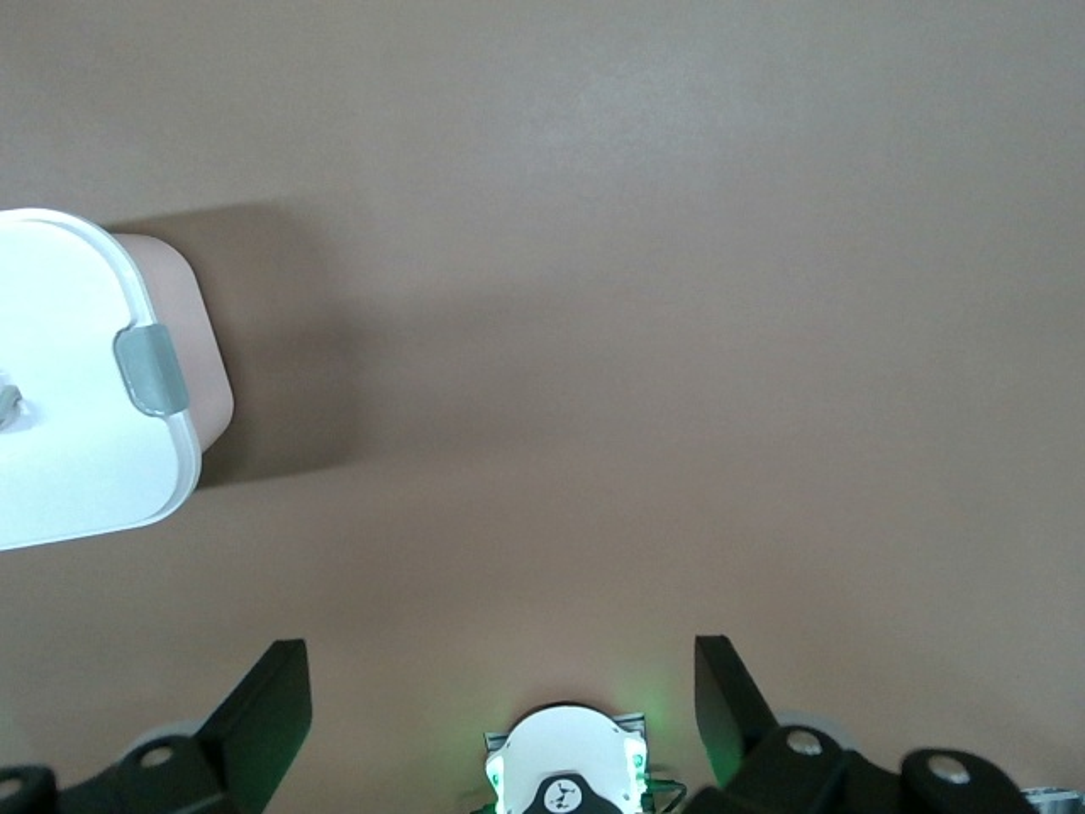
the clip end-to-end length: 6.6cm
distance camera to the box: 46.4cm
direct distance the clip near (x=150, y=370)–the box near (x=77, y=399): 5.9cm
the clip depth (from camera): 45.9cm
